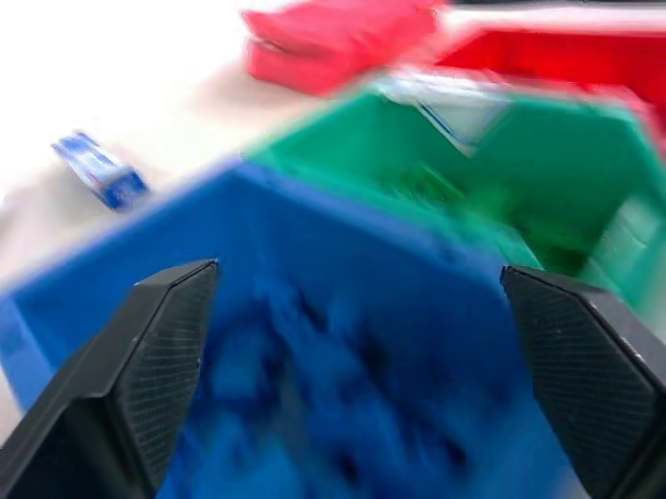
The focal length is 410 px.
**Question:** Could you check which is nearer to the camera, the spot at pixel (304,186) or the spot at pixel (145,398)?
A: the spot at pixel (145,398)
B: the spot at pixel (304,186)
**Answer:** A

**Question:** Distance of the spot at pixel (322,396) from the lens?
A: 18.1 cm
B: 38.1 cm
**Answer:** A

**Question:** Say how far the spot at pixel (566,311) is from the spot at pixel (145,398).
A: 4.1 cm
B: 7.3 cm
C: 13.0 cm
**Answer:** B

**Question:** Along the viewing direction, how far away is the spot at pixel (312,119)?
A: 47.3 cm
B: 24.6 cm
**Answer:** B

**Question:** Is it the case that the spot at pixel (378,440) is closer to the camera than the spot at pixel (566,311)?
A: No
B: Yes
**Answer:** A

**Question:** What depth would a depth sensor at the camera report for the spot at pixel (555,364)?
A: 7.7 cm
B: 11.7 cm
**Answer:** A

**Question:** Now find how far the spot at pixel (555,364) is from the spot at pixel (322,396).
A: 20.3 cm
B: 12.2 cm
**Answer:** B

